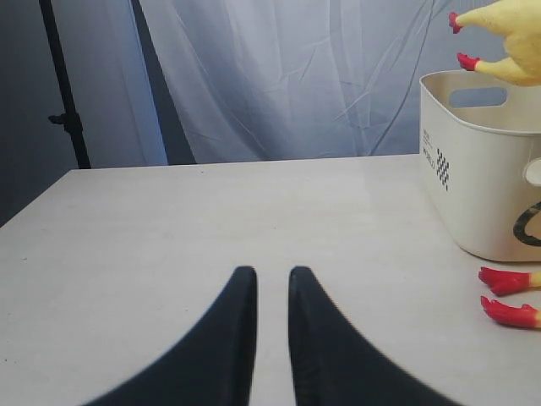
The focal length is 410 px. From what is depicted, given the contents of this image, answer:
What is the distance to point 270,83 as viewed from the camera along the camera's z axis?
2.680 feet

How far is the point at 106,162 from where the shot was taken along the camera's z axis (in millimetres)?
1026

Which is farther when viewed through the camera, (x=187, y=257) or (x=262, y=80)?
(x=262, y=80)

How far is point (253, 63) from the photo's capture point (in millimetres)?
803

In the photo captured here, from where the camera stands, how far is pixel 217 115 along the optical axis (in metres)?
0.901

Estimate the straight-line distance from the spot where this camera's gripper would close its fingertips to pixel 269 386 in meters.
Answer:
0.233

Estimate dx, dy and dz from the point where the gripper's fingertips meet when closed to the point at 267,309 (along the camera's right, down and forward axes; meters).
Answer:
(-0.003, 0.085, 0.271)

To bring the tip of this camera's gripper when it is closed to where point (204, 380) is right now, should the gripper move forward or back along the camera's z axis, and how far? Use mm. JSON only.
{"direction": "back", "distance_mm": 55}

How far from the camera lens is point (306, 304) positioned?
0.092 metres

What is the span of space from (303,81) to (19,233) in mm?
531

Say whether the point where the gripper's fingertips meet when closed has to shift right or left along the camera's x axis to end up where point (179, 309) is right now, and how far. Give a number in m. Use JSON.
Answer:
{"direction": "left", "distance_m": 0.088}

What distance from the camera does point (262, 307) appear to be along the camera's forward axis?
1.292 feet

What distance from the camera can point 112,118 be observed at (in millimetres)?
1024

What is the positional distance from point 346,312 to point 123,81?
32.39 inches

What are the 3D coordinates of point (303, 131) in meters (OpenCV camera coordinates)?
(0.070, -0.109, 0.855)

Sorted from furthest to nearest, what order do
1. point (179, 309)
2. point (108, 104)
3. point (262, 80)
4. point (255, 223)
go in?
point (108, 104), point (262, 80), point (255, 223), point (179, 309)

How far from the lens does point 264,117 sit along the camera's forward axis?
864mm

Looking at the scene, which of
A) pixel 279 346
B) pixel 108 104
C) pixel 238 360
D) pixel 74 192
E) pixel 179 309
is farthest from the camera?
pixel 108 104

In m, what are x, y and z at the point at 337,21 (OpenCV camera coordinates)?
(0.118, -0.280, 0.721)

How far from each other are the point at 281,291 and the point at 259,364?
86 millimetres

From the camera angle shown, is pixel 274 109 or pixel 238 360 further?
pixel 274 109

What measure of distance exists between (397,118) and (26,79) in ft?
2.564

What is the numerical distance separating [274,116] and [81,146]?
1.266ft

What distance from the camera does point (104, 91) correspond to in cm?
98.6

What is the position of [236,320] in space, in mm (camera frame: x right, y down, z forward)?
(-7, 28, 86)

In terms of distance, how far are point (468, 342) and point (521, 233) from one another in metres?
0.119

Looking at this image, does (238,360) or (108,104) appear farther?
(108,104)
